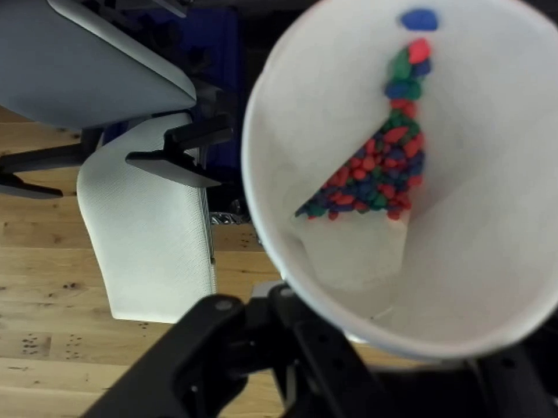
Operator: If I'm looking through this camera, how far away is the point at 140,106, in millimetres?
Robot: 1039 mm
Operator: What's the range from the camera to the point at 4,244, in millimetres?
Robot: 1731 mm
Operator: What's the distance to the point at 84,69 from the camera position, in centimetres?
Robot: 90 cm
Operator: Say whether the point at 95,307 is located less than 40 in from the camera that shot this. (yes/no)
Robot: no
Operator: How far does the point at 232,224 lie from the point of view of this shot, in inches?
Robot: 62 in
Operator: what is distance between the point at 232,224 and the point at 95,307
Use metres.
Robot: 0.62 m
